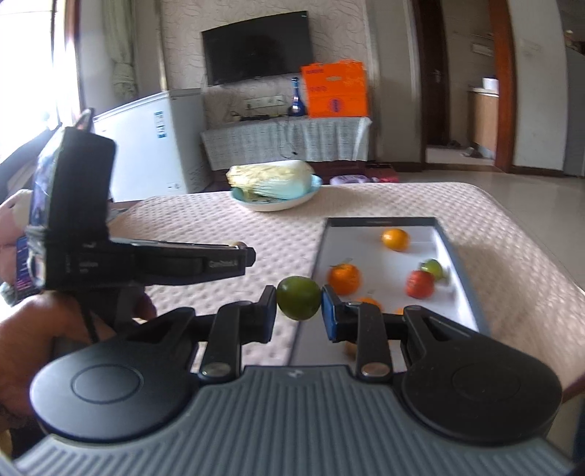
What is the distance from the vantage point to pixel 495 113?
214.1cm

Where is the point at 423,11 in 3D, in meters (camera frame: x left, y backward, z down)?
(-1.559, -2.296, -2.628)

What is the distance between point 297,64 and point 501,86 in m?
1.915

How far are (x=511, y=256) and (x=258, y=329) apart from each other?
16.15 inches

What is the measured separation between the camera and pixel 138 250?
0.388ft

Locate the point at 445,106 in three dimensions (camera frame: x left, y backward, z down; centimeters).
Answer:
(-187.9, -283.1, -149.6)

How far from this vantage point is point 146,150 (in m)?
1.749

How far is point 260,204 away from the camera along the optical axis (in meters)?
0.511

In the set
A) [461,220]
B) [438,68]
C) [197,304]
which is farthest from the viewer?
[438,68]

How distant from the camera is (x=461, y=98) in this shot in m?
2.725

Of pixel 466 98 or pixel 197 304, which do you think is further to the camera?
pixel 466 98

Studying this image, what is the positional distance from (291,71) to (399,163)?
1.153 m

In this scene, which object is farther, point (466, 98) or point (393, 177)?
point (466, 98)

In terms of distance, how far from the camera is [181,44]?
188.9cm

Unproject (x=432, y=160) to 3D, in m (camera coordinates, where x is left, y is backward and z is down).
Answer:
(-1.335, -2.393, -0.639)

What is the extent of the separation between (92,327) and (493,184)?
8.175ft

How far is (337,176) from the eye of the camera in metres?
1.861

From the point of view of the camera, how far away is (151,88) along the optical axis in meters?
2.082

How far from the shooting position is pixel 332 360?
228mm

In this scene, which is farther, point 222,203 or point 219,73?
point 219,73

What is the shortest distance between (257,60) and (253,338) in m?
2.246

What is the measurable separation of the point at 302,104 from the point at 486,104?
2174 millimetres

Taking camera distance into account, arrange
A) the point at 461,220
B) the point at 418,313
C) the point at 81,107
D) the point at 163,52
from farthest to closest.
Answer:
the point at 163,52
the point at 81,107
the point at 461,220
the point at 418,313
